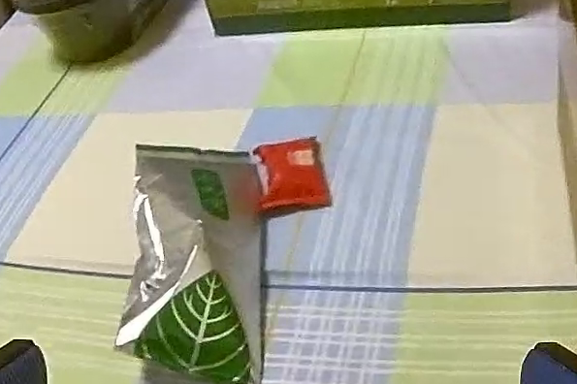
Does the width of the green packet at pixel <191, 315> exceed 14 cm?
No.
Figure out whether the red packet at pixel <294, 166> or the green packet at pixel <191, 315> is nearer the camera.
The green packet.
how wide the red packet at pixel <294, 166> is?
Around 1.6 in.
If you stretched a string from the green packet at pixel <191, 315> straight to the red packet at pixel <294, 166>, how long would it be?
Around 5.8 in.
